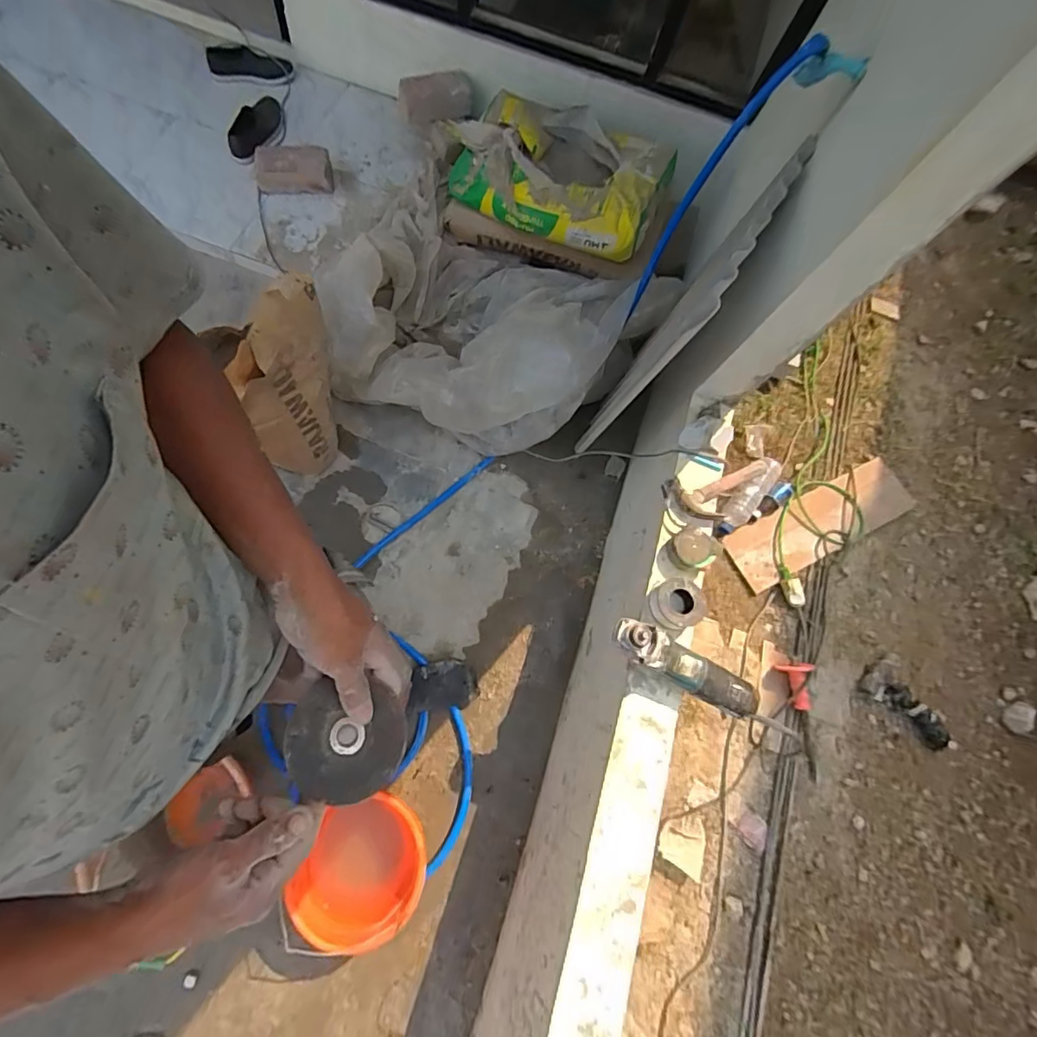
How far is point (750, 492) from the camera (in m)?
1.316
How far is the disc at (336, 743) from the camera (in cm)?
42.7
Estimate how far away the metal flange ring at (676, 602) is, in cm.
91.5
